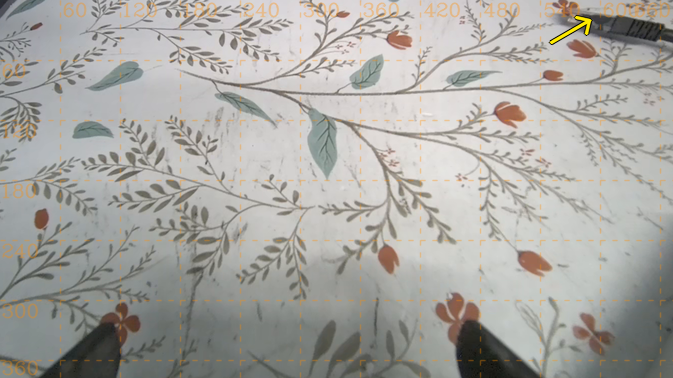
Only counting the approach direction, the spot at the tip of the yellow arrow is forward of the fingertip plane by 5.8 inches.
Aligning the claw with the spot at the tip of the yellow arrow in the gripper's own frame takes 7.2 inches to the right and 2.4 inches up.
